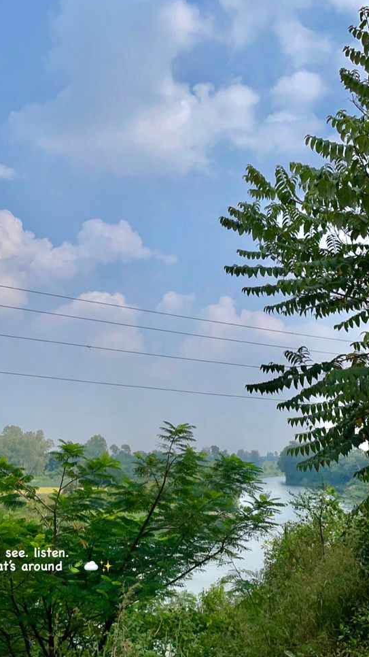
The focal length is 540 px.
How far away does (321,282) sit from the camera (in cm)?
566

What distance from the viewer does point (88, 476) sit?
647 centimetres

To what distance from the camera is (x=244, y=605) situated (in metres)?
6.87

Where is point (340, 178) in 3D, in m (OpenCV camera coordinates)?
(1.46, -1.40, 5.05)

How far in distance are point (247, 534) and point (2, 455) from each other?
3.13 meters

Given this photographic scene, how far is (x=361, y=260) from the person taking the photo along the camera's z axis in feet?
18.5

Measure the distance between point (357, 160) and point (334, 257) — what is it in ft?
3.54

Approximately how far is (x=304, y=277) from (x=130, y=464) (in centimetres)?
325

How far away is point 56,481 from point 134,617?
1.74 meters

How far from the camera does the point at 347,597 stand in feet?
21.7

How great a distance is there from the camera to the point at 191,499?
6.58 meters

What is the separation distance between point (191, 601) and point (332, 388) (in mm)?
3319

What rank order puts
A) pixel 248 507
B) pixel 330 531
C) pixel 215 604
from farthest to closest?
1. pixel 330 531
2. pixel 215 604
3. pixel 248 507

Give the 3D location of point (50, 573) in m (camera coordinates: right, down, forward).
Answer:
(-1.42, 2.59, 5.78)

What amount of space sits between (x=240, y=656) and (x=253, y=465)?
7.13 ft

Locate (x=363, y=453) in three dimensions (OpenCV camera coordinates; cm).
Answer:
(242, 168, 742)

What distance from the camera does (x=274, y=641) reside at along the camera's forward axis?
5967mm

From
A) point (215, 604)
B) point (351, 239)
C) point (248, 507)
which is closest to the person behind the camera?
point (351, 239)

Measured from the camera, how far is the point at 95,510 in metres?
6.53

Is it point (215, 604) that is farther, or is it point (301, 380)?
point (215, 604)

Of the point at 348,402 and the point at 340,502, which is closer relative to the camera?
the point at 348,402

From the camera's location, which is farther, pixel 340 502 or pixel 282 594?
pixel 340 502

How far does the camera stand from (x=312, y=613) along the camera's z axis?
21.0ft
